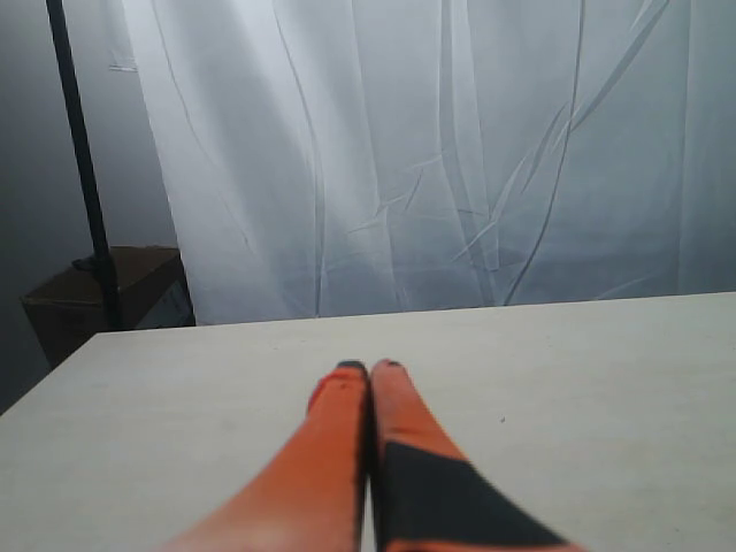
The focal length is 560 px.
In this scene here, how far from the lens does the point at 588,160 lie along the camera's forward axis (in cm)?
77.7

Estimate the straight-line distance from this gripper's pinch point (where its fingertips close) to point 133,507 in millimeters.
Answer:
395

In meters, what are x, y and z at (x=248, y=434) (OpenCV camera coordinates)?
(-0.105, 0.164, 0.507)

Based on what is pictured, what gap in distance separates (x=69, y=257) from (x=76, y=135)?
1.015 ft

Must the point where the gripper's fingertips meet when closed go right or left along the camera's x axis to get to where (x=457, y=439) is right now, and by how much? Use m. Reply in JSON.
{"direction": "right", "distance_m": 0.073}

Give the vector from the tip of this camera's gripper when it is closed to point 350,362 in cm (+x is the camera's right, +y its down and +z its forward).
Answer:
(-1.9, 8.9, 48.8)

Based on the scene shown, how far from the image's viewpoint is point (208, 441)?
0.504 m

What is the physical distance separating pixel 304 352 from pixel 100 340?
0.284 m

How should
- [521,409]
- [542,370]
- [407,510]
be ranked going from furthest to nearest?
1. [542,370]
2. [521,409]
3. [407,510]

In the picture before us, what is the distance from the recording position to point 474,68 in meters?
0.742

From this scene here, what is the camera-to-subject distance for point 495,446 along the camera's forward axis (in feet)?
1.504

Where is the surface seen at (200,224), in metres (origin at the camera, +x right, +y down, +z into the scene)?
(-0.242, -0.038, 0.828)

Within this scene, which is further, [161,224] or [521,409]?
[161,224]

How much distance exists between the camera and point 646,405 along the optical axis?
19.43 inches

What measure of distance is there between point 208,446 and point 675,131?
0.686 m

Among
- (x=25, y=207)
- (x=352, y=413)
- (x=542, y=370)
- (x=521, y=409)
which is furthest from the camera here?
(x=25, y=207)

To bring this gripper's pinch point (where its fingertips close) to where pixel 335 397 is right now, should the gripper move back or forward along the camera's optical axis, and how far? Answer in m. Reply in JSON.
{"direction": "back", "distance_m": 0.022}

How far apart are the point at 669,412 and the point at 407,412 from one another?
1.555 ft

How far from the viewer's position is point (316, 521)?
64mm

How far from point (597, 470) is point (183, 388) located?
15.82 inches

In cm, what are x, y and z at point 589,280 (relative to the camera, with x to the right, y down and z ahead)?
(32.7, 4.3, 83.4)

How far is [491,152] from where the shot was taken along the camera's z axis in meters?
0.783

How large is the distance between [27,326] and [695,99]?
1131 millimetres

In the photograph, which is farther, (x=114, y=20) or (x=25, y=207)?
(x=25, y=207)

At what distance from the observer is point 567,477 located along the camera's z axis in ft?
1.374

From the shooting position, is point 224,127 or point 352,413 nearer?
point 352,413

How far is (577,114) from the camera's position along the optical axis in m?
0.756
